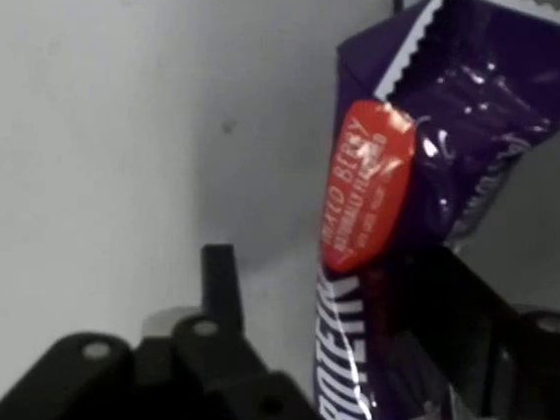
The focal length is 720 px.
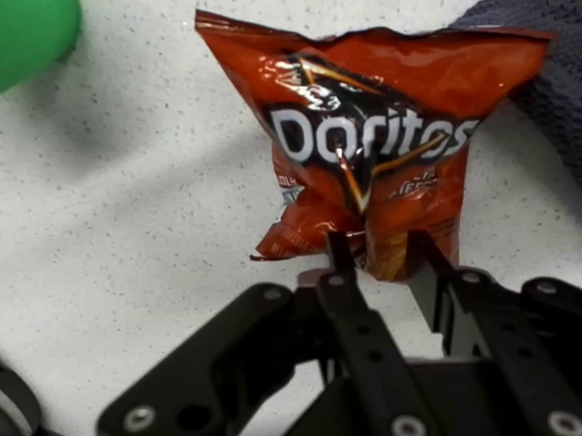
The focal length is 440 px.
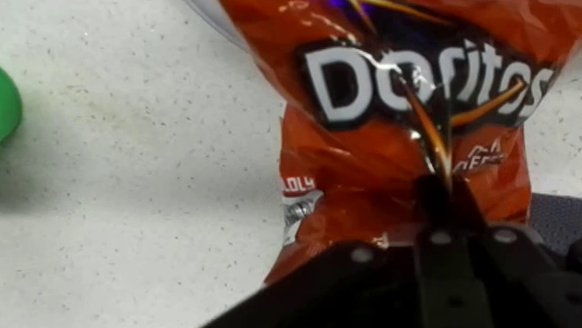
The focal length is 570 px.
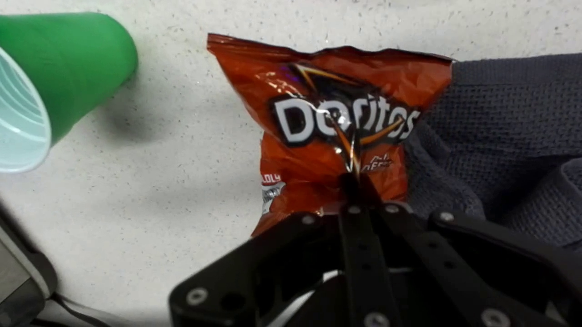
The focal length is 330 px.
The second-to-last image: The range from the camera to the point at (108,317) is 0.448 m.
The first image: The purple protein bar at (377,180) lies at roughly 0.140 m from the camera.
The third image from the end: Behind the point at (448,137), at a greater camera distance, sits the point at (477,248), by 0.091 m.
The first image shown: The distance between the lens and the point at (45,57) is 0.163 m.
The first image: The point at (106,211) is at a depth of 0.182 m.
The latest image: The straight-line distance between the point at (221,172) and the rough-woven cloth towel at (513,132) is 0.248 m.
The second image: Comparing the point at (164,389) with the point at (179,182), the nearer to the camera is the point at (164,389).
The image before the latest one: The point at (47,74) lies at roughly 0.351 m from the camera.
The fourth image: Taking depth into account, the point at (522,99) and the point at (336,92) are 0.179 m apart.
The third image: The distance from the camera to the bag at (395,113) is 0.138 m.
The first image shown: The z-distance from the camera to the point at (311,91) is 0.168 m.
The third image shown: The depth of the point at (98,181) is 0.384 m.
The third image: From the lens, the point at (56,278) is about 0.437 m away.
